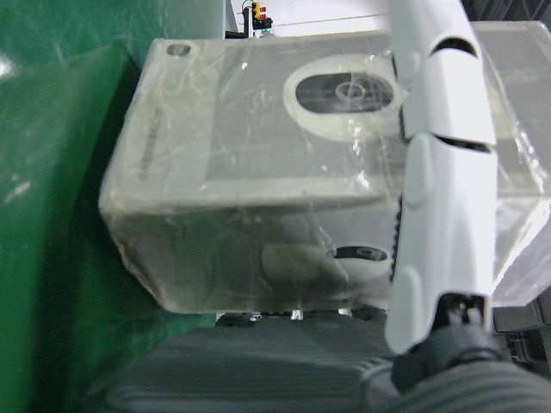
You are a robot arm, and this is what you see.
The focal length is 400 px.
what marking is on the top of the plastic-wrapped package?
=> there's a dark oval with a light border around it and a faint ring inside.
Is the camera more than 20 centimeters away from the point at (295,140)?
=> No.
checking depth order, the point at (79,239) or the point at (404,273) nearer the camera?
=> The point at (404,273).
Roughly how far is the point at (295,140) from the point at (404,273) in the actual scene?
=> About 4.5 centimeters.
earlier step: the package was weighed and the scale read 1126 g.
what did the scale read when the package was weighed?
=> it read 1126 g.
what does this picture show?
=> a close-up of a robot hand with a white jointed finger at a plastic-wrapped pale package, next to a green surface.
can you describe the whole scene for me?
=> a pale package wrapped in clear, shiny plastic sits in front of a robot hand, with a white segmented finger reaching over it. a glossy green surface fills the left side, and a ribbed grey part of the hand is at the bottom. there's a bit of red and yellow equipment in the background at the top.
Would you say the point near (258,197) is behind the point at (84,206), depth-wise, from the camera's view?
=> No.
